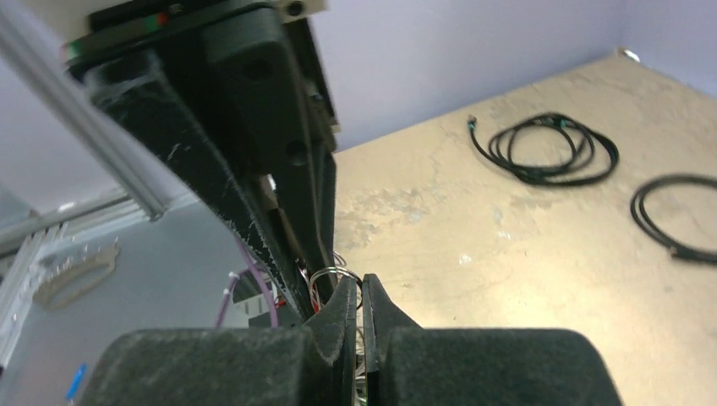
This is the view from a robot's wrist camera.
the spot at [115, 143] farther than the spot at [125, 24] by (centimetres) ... 52.7
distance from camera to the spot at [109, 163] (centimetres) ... 62.8
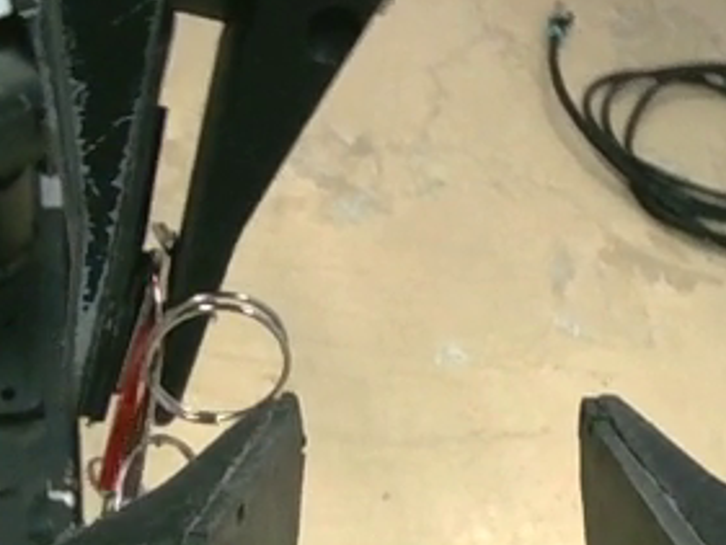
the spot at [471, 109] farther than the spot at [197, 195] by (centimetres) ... 52.9
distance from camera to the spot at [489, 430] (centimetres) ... 54.4
